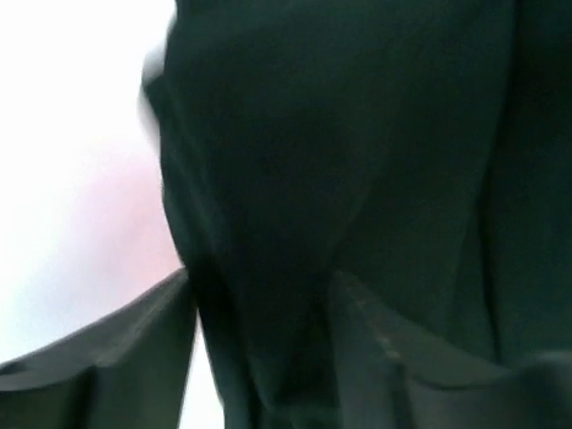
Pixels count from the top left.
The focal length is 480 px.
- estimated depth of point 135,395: 8.4 centimetres
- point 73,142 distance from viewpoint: 29.1 centimetres
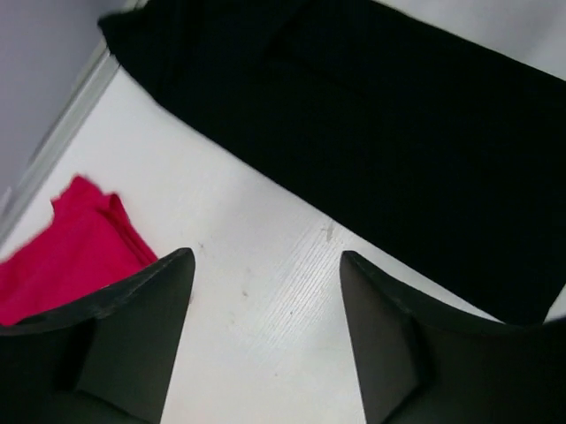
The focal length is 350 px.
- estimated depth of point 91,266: 46.0 centimetres
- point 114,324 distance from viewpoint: 7.8 centimetres
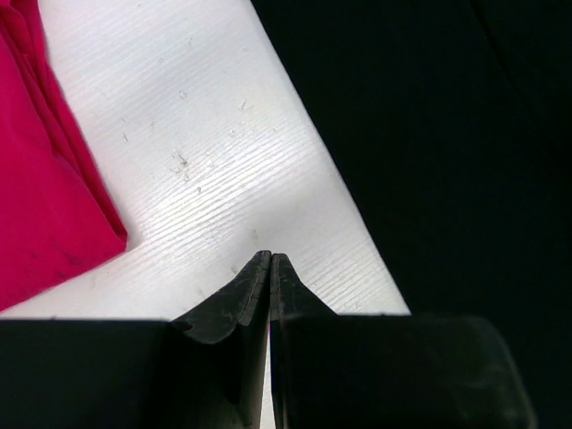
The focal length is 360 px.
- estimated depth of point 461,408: 2.9 centimetres
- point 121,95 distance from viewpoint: 25.2 centimetres
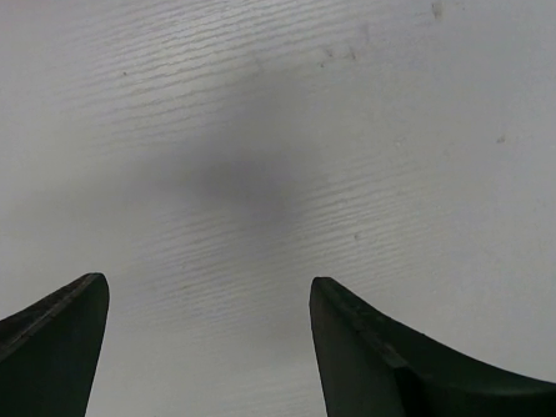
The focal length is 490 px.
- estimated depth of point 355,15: 20.9 centimetres
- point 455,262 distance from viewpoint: 23.9 centimetres
